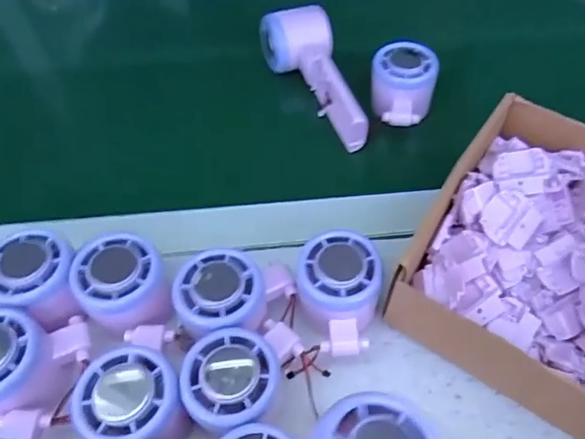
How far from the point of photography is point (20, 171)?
0.695 m

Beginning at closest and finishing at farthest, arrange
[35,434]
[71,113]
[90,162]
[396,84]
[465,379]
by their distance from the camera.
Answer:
1. [35,434]
2. [465,379]
3. [396,84]
4. [90,162]
5. [71,113]

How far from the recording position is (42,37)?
2.614ft

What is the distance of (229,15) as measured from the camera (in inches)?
32.41

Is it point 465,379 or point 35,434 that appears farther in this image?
point 465,379

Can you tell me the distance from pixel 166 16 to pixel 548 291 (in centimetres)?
67.2

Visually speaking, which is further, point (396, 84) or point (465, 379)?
point (396, 84)

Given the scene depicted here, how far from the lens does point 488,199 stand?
375 mm

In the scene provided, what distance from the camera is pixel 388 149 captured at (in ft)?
1.708

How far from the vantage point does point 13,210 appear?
661 millimetres

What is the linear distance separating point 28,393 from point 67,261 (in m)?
0.081

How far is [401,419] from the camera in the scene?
0.222 meters

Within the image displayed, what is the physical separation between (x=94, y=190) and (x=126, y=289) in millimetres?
420

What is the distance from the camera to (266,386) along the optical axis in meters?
0.313

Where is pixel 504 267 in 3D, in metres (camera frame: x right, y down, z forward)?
(0.144, 0.033, 0.366)

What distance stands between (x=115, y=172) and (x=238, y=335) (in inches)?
19.74

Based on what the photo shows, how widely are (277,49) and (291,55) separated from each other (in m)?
0.015

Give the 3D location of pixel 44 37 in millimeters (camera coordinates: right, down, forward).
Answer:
(-344, -254, 796)

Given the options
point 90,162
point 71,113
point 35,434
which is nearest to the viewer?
point 35,434

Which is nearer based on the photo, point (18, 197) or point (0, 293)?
point (0, 293)

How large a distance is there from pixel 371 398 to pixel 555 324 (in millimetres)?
185

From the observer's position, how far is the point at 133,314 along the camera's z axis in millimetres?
356

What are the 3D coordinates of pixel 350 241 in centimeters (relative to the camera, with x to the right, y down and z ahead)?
(3.8, 1.5, 36.2)
